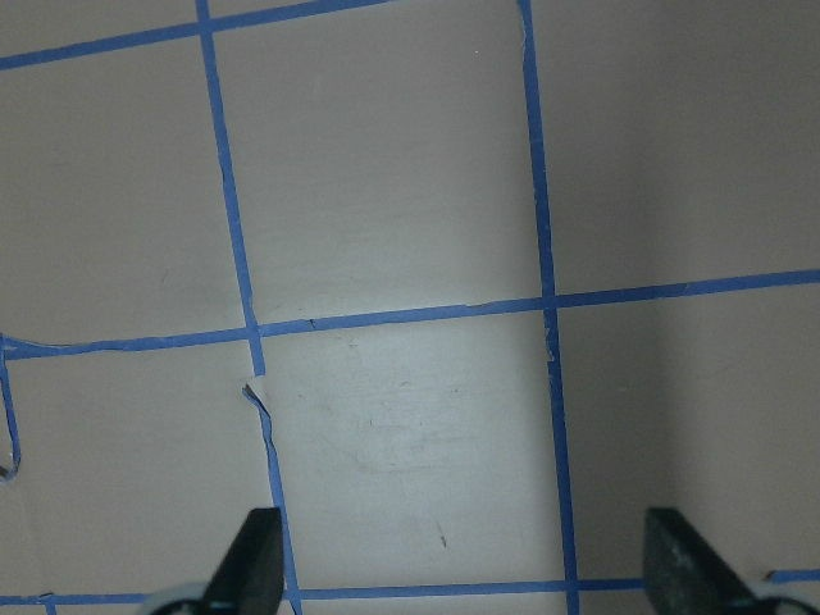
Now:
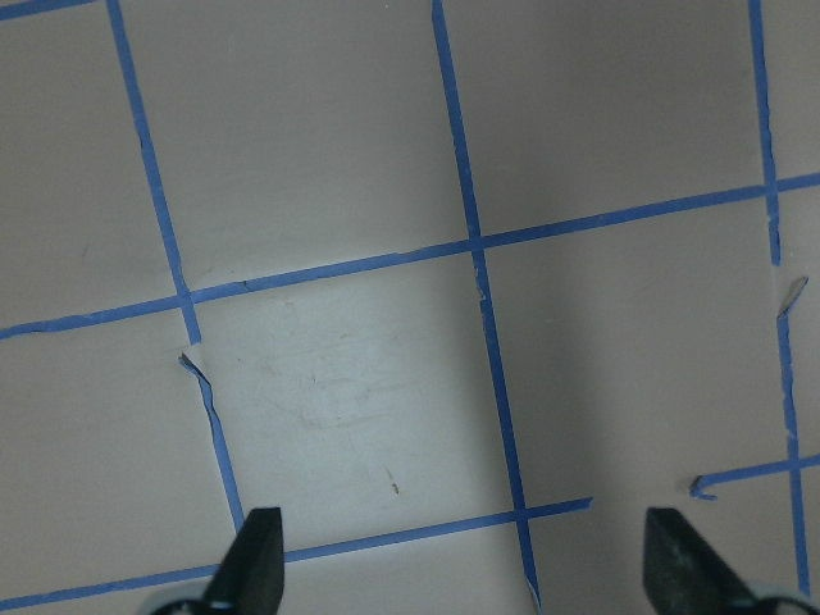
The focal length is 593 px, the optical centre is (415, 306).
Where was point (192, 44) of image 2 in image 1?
[280, 83]
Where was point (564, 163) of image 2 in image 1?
[653, 226]
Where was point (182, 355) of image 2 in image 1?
[246, 386]
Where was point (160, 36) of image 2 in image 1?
[250, 74]
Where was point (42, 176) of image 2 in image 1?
[130, 202]
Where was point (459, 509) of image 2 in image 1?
[507, 571]
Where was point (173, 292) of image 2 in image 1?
[242, 324]
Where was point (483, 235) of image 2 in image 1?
[558, 294]
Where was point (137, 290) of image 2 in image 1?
[209, 318]
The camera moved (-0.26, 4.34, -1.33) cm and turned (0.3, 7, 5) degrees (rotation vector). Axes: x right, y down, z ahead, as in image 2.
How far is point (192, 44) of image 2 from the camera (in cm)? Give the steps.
Match in image 1: (280, 83)
Lens distortion: small
Corrected for the turn = (280, 83) rotated by (-0.3, -7, -5) degrees = (182, 94)
Shift in y = 94 - 44 = 50 px
Pixels from centre = 94 - 306 = -212 px
Depth = (focal length · move down - pixels from centre · move ahead) / shift = (593 · 4.34 - (-212) · (-1.33)) / 50 = (2573.62 - 281.96) / 50 = 2291.66 / 50 = 45.8 cm
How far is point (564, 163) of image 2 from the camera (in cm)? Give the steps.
Match in image 1: (653, 226)
Lens distortion: small
Corrected for the turn = (653, 226) rotated by (-0.3, -7, -5) degrees = (565, 216)
Shift in y = 216 - 163 = 53 px
Pixels from centre = 216 - 306 = -90 px
Depth = (focal length · move down - pixels from centre · move ahead) / shift = (593 · 4.34 - (-90) · (-1.33)) / 53 = (2573.62 - 119.7) / 53 = 2453.92 / 53 = 46.3 cm
